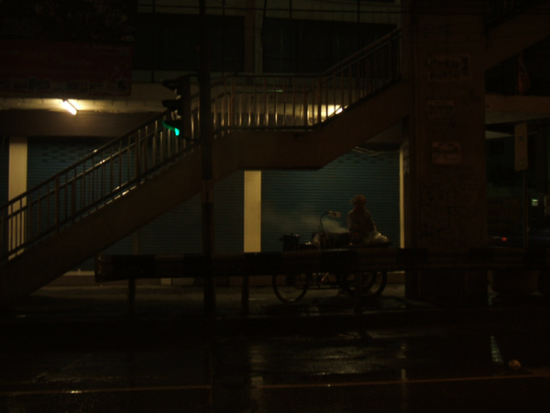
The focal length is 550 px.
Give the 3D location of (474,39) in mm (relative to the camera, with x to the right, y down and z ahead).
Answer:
(3900, -3272, 10680)

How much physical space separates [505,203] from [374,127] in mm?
9990

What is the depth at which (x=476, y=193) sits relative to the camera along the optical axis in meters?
10.6

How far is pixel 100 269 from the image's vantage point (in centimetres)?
877

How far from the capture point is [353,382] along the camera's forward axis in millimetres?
5730

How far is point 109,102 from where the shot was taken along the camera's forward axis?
12.0 m

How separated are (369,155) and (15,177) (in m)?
8.68

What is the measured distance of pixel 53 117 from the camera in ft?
42.3

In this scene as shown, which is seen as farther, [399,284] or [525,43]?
[399,284]

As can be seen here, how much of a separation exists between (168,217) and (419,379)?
887cm

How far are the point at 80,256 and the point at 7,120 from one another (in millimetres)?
5096

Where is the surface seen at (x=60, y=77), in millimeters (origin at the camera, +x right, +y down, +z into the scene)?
(-4491, -2691, 11406)

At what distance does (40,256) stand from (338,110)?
240 inches

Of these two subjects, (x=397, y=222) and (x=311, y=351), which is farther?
(x=397, y=222)

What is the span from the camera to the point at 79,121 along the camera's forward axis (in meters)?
13.0

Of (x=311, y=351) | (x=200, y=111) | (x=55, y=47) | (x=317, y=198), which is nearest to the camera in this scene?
(x=311, y=351)

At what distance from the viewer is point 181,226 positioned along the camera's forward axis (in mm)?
13508

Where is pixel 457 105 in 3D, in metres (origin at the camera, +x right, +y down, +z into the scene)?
(3.57, -1.98, 10.66)

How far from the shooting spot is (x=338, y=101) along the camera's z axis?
11.6 m

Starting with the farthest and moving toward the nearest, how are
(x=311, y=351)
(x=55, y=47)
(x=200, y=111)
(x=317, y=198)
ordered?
1. (x=317, y=198)
2. (x=55, y=47)
3. (x=200, y=111)
4. (x=311, y=351)

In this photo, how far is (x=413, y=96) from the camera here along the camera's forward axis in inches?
421

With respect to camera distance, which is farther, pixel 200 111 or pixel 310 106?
pixel 310 106

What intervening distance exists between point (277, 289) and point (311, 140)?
2.94 m
